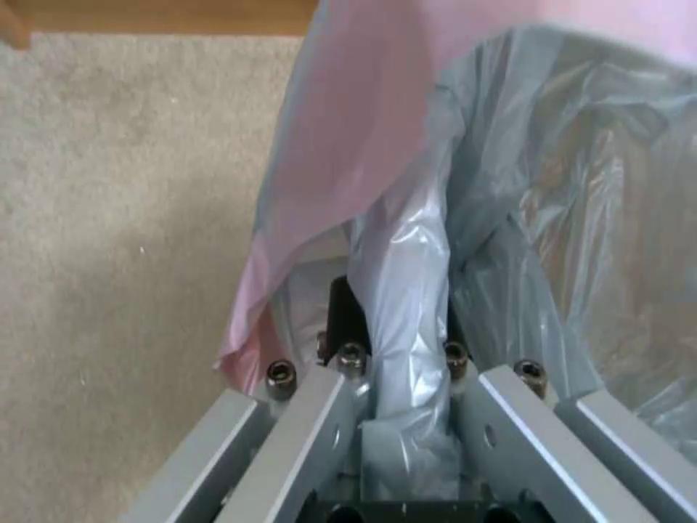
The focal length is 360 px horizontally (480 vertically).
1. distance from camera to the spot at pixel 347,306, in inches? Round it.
5
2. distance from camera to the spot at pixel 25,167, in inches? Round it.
12
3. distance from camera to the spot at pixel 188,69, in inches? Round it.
14
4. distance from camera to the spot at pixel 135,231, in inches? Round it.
13
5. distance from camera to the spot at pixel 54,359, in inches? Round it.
11
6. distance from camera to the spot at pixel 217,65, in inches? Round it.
15
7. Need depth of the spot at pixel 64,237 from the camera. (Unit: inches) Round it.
12
